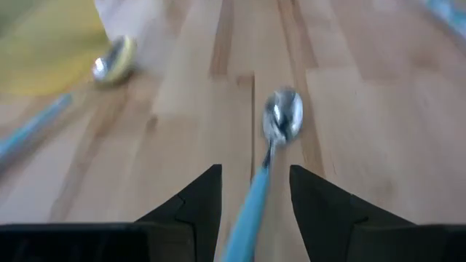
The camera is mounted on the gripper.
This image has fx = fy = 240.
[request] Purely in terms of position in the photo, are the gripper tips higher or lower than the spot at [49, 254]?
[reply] Higher.
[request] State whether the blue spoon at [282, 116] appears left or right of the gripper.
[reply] right
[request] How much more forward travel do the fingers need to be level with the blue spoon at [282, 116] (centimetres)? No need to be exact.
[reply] 6
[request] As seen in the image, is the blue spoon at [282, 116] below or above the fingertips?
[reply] Above.
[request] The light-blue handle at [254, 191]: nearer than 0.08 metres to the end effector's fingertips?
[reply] Yes.
